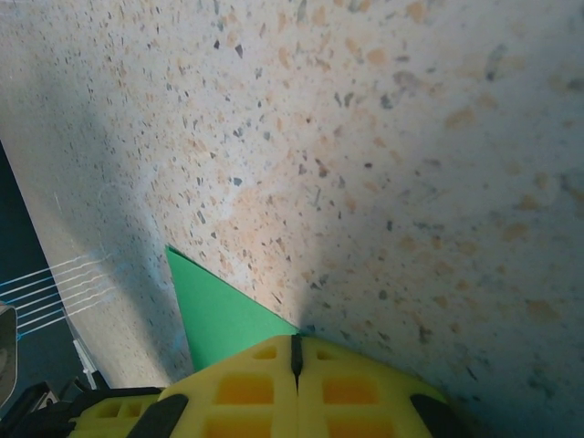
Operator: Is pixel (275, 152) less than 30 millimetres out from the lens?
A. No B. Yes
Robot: A. No
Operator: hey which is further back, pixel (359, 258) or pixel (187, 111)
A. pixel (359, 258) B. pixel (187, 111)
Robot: B. pixel (187, 111)
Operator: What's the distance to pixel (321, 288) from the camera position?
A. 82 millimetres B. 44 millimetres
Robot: A. 82 millimetres
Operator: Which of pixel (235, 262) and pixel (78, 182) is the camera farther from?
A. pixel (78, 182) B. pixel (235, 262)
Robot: A. pixel (78, 182)
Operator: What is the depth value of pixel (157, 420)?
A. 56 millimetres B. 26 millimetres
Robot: A. 56 millimetres
